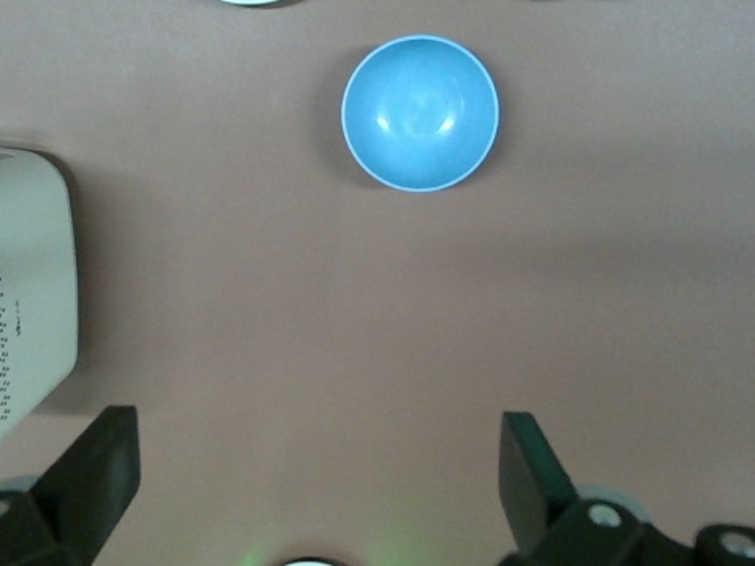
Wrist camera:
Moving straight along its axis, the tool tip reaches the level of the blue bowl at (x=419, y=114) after 41.7 cm.
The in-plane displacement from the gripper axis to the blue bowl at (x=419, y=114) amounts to 6.6 cm right and 11.7 cm up.
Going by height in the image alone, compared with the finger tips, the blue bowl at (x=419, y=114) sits higher.
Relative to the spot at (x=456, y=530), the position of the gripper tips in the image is higher.
